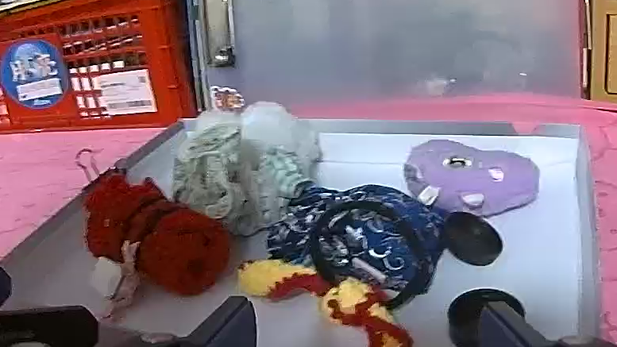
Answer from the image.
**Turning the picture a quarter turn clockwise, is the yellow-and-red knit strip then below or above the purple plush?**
above

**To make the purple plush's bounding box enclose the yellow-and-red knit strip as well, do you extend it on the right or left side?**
left

